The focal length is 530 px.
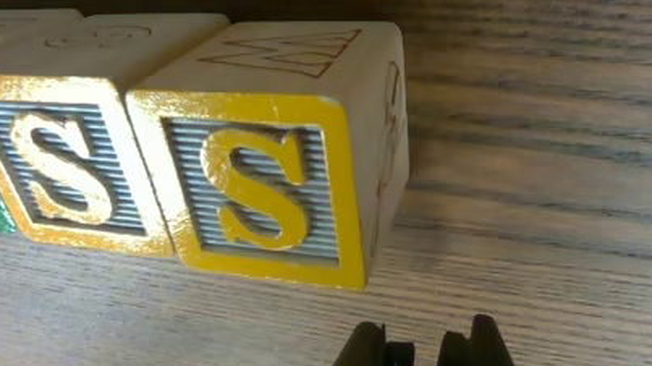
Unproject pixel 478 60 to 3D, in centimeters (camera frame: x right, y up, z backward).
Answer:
(2.5, 2.0, -8.2)

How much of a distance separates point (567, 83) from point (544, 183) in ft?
0.07

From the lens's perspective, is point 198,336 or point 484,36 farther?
point 198,336

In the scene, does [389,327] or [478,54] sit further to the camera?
[389,327]

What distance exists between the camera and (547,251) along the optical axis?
0.10 meters

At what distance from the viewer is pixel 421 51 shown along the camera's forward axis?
8.5 centimetres

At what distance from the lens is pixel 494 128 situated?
88 millimetres

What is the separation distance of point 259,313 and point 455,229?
60 millimetres

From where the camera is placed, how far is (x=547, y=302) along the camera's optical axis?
105 mm

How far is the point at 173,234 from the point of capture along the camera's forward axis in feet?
0.27

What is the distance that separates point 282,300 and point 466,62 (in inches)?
3.01

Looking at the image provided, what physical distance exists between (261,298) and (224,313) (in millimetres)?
14

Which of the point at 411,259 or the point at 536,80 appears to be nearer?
the point at 536,80

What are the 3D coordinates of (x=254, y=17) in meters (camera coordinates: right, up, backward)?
(-0.012, 0.029, -0.092)

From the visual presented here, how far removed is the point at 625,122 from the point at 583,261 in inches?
1.20

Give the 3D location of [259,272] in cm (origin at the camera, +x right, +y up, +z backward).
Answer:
(-1.0, -1.4, -8.3)

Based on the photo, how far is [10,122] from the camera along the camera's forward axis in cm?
8.0

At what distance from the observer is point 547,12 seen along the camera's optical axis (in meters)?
0.07

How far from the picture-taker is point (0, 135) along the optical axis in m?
0.08

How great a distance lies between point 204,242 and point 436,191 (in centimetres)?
4.3

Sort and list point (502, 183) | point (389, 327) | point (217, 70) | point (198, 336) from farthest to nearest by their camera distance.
point (198, 336) → point (389, 327) → point (502, 183) → point (217, 70)

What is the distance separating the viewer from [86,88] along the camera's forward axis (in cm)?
7.2

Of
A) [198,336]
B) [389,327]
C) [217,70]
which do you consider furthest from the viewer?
[198,336]
